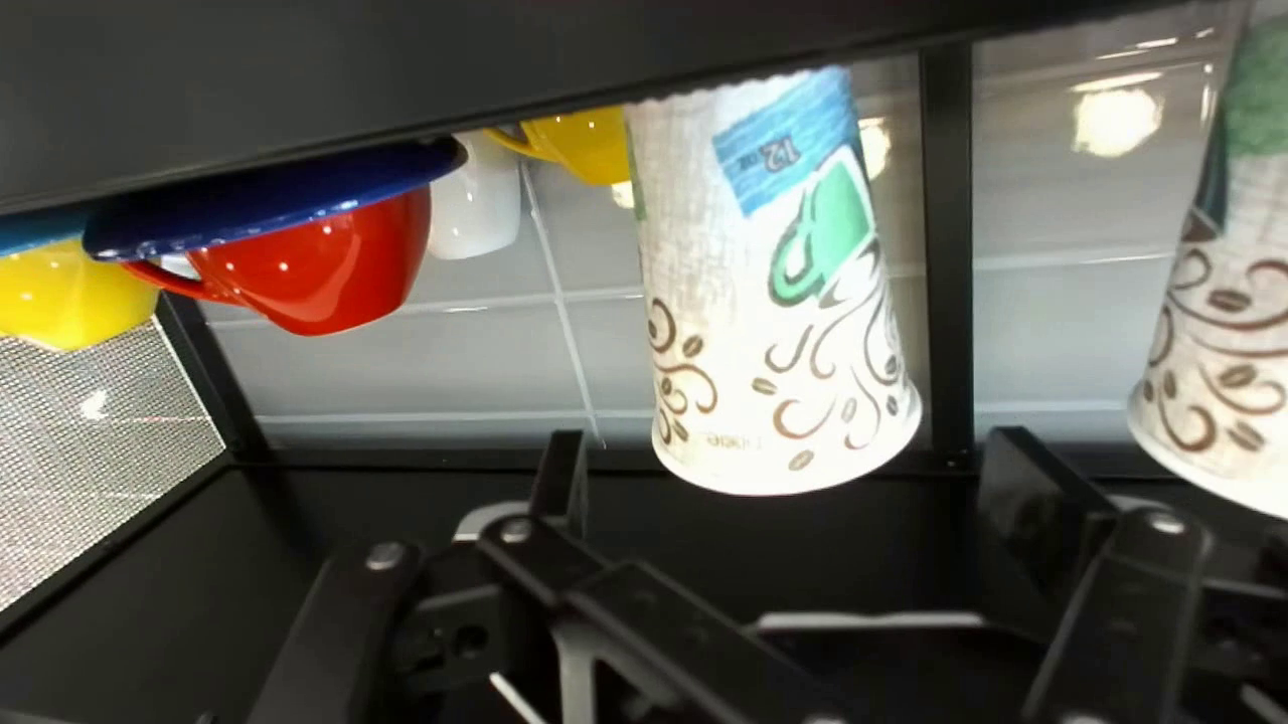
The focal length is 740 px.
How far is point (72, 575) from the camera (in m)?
0.558
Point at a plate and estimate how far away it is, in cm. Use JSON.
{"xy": [207, 212], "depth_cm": 22.3}
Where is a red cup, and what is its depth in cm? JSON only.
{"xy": [319, 275], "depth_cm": 25.5}
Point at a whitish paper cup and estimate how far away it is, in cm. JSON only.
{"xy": [789, 403], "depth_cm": 20.1}
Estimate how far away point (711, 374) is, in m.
0.204
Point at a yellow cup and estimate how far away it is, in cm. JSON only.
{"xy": [73, 300], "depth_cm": 32.6}
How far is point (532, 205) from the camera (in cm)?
52.8
